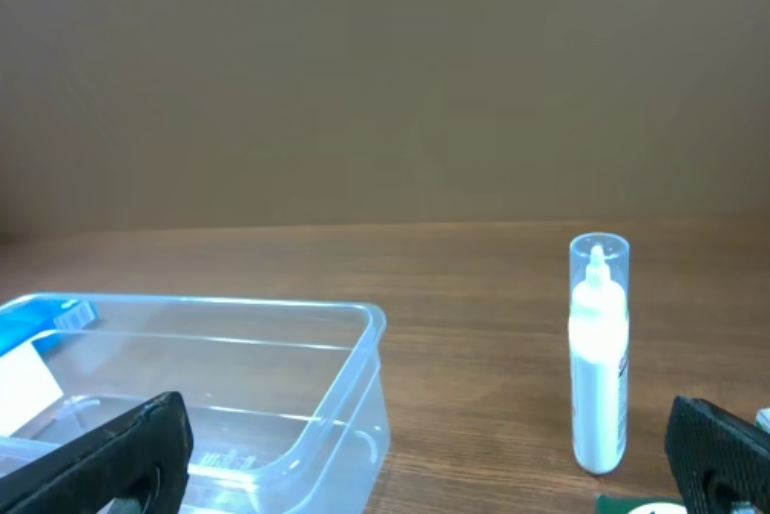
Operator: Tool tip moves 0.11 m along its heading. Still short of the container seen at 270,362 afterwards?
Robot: Yes
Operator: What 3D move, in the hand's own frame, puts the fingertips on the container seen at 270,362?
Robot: Left by 0.120 m, down by 0.152 m and forward by 0.204 m
